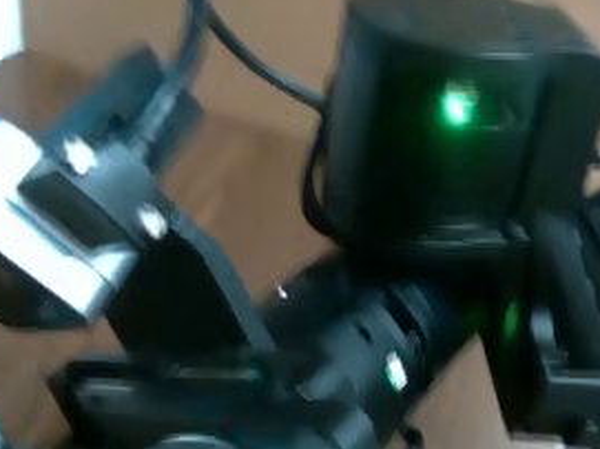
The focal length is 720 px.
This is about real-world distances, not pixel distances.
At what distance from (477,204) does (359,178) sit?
3.2 cm

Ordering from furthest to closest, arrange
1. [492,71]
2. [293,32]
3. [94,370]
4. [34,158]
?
[293,32] > [94,370] > [492,71] > [34,158]

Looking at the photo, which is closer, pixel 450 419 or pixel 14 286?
pixel 14 286

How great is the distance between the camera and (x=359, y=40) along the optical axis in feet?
0.603

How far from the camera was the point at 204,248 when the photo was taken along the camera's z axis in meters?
0.158

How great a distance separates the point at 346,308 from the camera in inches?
7.86

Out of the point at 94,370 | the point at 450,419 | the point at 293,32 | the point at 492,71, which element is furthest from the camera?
the point at 293,32

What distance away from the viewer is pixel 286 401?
0.136 metres

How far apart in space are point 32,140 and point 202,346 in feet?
0.205

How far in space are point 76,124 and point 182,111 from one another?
0.023m

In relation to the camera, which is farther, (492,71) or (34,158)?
(492,71)

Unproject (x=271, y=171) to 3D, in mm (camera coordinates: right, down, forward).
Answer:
(-32, -59, 833)

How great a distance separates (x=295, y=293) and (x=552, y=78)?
0.304ft

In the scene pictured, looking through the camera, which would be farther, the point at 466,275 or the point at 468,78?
the point at 466,275

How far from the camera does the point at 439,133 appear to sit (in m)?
0.178

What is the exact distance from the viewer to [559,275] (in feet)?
0.660

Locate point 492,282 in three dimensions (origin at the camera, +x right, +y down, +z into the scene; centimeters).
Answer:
(5.8, 1.7, 21.3)

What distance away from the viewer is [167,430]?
0.512ft

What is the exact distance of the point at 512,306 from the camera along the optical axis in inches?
8.71

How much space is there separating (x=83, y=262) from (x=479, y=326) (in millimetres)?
130

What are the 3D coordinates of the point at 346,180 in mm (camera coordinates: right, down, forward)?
(13, -12, 200)

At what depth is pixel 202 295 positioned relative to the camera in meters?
0.164

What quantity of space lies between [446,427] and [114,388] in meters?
0.410
